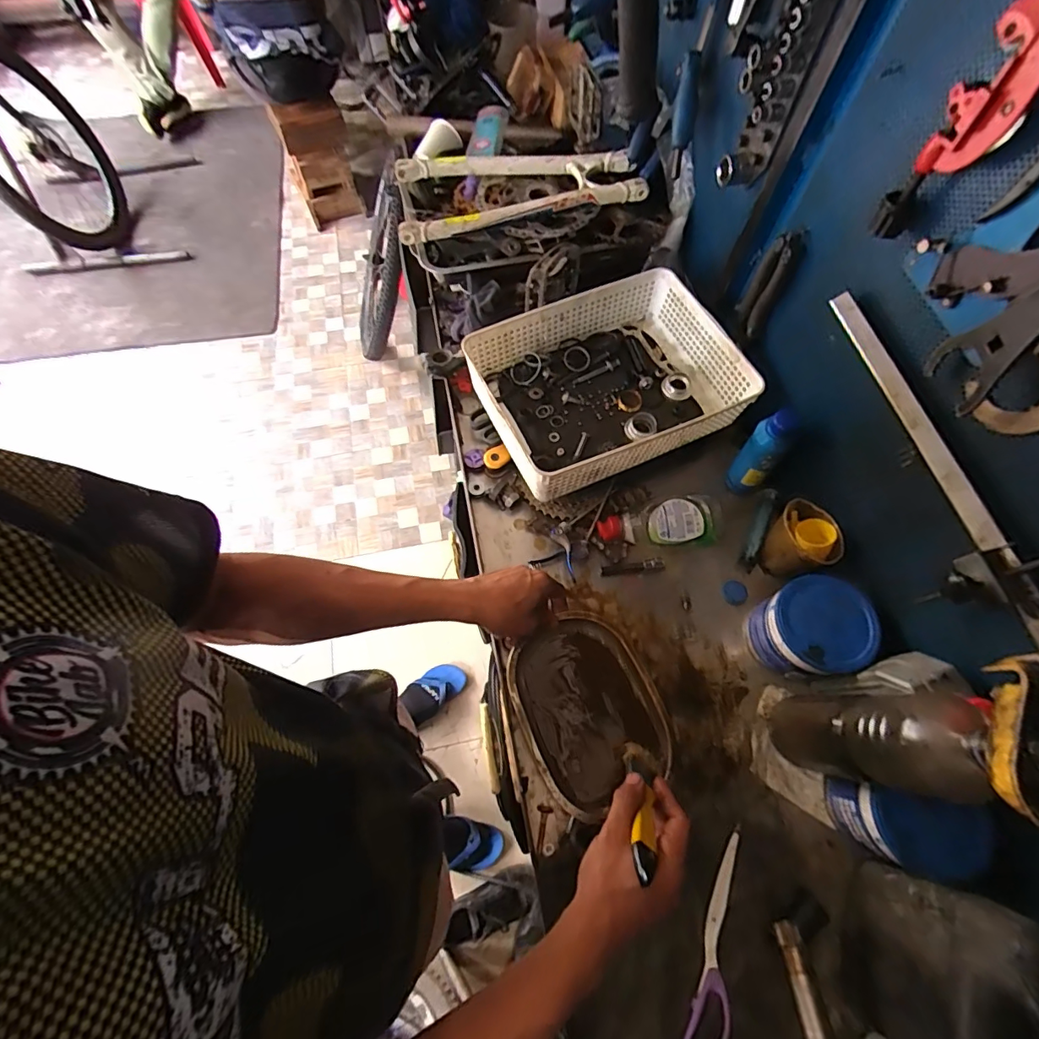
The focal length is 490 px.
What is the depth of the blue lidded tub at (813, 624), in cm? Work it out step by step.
Edges: (743, 625), (881, 625)
True span ≈ 16.1 cm
Span in pixels = 881 - 743 = 138 px
Depth = focal length · true span / span in pixels = 490 · 16.1 / 138 = 57.2 cm
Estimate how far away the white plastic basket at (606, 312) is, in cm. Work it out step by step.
Edges: (496, 431), (729, 336)
True span ≈ 34.8 cm
Span in pixels = √((729 - 496)² + (431 - 336)²) = 252 px
Depth = focal length · true span / span in pixels = 490 · 34.8 / 252 = 67.7 cm
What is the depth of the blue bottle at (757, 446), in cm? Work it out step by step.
Edges: (791, 412), (732, 491)
True span ≈ 12.9 cm
Span in pixels = √((791 - 732)² + (491 - 412)²) = 99 px
Depth = focal length · true span / span in pixels = 490 · 12.9 / 99 = 63.8 cm
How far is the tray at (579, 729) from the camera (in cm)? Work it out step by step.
Edges: (575, 610), (667, 778)
True span ≈ 22.1 cm
Span in pixels = √((667 - 575)² + (778 - 610)²) = 192 px
Depth = focal length · true span / span in pixels = 490 · 22.1 / 192 = 56.4 cm
